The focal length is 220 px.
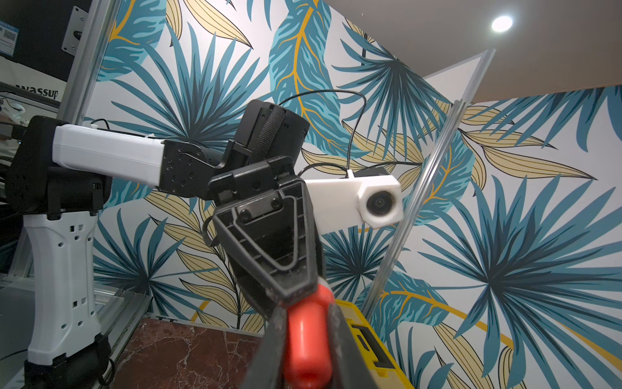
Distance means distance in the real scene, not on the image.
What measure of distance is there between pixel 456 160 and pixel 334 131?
1.393ft

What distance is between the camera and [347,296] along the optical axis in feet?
2.753

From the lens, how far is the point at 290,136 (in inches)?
8.82

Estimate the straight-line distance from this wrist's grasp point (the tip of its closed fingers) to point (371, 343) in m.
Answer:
0.632

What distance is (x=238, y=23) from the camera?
0.562m

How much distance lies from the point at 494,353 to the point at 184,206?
2.779ft

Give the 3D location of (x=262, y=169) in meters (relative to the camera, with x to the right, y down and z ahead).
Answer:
(-0.032, -0.015, 0.162)

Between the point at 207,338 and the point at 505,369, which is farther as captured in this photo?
the point at 207,338

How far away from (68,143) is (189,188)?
194 mm

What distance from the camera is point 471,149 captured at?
0.697m

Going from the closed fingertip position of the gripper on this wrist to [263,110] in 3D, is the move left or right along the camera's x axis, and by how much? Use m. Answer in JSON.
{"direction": "left", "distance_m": 0.043}

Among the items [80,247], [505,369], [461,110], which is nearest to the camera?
[80,247]

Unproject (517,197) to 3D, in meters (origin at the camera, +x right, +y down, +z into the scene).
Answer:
(0.534, 0.015, 0.547)

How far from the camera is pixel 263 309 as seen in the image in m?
0.129

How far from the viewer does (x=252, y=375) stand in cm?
6.0

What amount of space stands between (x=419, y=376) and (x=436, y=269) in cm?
28.3

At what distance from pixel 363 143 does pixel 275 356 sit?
0.703 meters

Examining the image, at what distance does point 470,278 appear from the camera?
0.586m

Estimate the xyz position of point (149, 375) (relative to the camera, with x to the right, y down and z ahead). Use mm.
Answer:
(-342, 377, 477)

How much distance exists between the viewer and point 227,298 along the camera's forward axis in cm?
72.0

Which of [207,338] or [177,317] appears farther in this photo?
[177,317]

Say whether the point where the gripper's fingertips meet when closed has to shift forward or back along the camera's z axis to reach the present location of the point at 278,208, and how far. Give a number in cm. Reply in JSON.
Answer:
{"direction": "forward", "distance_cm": 5.4}

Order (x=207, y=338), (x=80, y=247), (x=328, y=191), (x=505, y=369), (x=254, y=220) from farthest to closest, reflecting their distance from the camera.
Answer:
1. (x=207, y=338)
2. (x=505, y=369)
3. (x=80, y=247)
4. (x=328, y=191)
5. (x=254, y=220)

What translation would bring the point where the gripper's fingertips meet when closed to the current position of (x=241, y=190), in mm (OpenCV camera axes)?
(-48, -51, 64)

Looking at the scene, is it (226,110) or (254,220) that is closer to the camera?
(254,220)

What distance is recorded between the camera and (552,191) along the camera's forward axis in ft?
1.624

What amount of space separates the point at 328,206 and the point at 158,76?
23.78 inches
